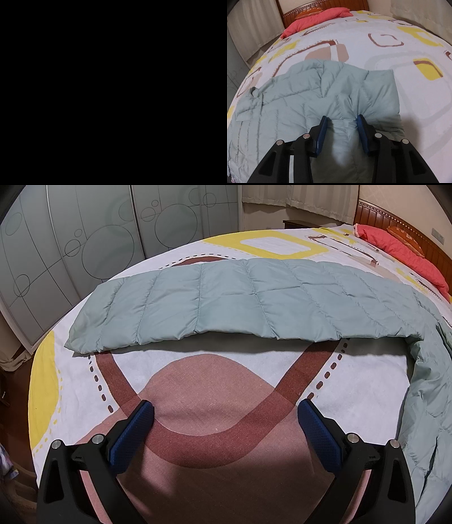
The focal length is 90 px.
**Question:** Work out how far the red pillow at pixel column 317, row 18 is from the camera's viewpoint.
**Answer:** approximately 771 mm

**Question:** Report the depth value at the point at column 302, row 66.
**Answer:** approximately 178 mm

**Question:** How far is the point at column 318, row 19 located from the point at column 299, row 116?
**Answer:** approximately 1047 mm

